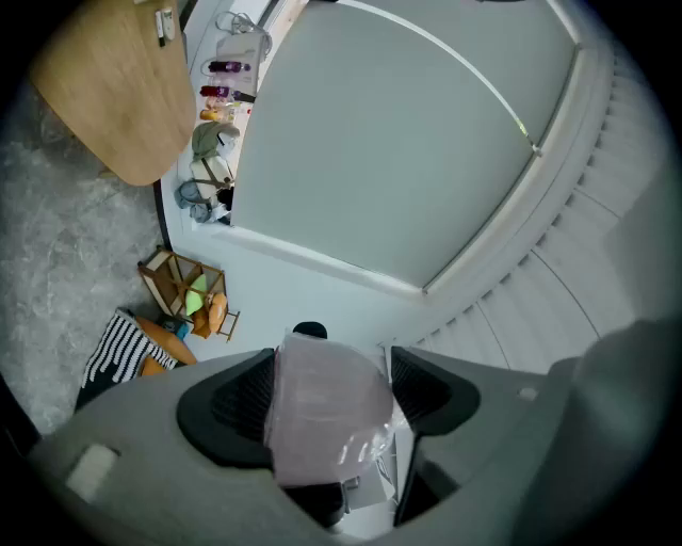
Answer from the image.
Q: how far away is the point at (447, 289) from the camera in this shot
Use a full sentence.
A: From the lens, the point at (447, 289) is about 155.2 cm away.
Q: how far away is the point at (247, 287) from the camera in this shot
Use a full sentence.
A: From the lens, the point at (247, 287) is about 138.2 cm away.
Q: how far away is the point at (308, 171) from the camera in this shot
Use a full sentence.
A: From the lens, the point at (308, 171) is about 95.6 cm away.
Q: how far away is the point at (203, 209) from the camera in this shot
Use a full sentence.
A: From the lens, the point at (203, 209) is about 88.6 cm away.
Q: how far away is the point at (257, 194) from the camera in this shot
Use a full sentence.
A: From the lens, the point at (257, 194) is about 102.6 cm away.
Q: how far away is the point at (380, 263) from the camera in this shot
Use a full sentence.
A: From the lens, the point at (380, 263) is about 153.8 cm away.
